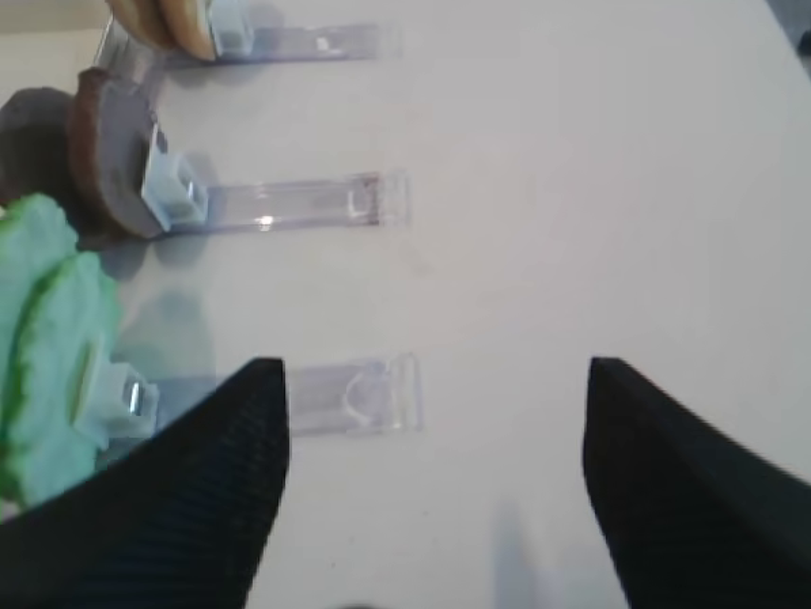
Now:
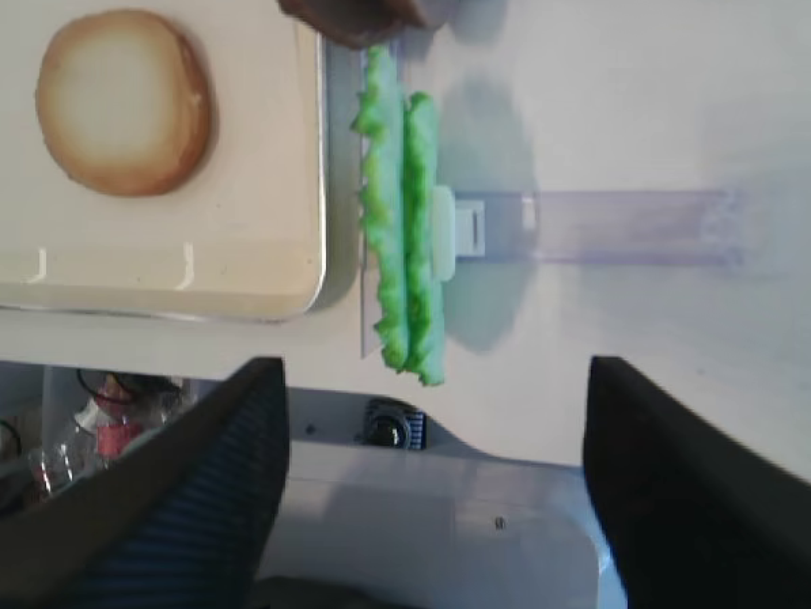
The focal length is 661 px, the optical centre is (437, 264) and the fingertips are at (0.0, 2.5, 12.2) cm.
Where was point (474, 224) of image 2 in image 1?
[139, 396]
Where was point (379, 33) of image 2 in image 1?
[87, 239]
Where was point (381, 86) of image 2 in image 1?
[37, 209]
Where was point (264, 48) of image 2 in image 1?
out of view
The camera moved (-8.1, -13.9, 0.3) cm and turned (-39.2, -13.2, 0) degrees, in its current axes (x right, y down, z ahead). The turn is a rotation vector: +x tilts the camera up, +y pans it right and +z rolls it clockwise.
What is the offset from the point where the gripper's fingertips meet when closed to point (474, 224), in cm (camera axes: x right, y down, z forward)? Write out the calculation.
Same point in image 1: (139, 396)
Lens distortion: small
Corrected for the turn = (139, 396) rotated by (39.2, 13.2, 0) degrees = (292, -80)
Shift in y = -80 - 224 = -304 px
Pixels from centre = -80 - 264 = -344 px
Depth = (focal length * move down - pixels from centre * move ahead) / shift = (661 * (-13.9) - (-344) * 0.3) / (-304) = (-9187.9 - (-103.2)) / (-304) = -9084.7 / (-304) = 29.9 cm
Right of the camera = (x - centre x) * depth / focal length = (474 - 437) * 29.9 / 661 = 1.7 cm
Down from the camera = (y - centre y) * depth / focal length = (224 - 264) * 29.9 / 661 = -1.8 cm
From the fingertips = (right, down, depth) - fingertips = (1.7, -1.8, 29.9) - (0.0, 2.5, 12.2) = (1.7, -4.3, 17.7) cm
Is that point where the fingertips would close? no
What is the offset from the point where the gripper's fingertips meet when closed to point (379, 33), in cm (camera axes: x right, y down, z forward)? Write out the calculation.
Same point in image 1: (87, 239)
Lens distortion: small
Corrected for the turn = (87, 239) rotated by (39.2, 13.2, 0) degrees = (194, -284)
Shift in y = -284 - 33 = -317 px
Pixels from centre = -284 - 264 = -548 px
Depth = (focal length * move down - pixels from centre * move ahead) / shift = (661 * (-13.9) - (-548) * 0.3) / (-317) = (-9187.9 - (-164.4)) / (-317) = -9023.5 / (-317) = 28.5 cm
Right of the camera = (x - centre x) * depth / focal length = (379 - 437) * 28.5 / 661 = -2.5 cm
Down from the camera = (y - centre y) * depth / focal length = (33 - 264) * 28.5 / 661 = -10.0 cm
From the fingertips = (right, down, depth) - fingertips = (-2.5, -10.0, 28.5) - (0.0, 2.5, 12.2) = (-2.5, -12.5, 16.3) cm
Is that point where the fingertips would close? no
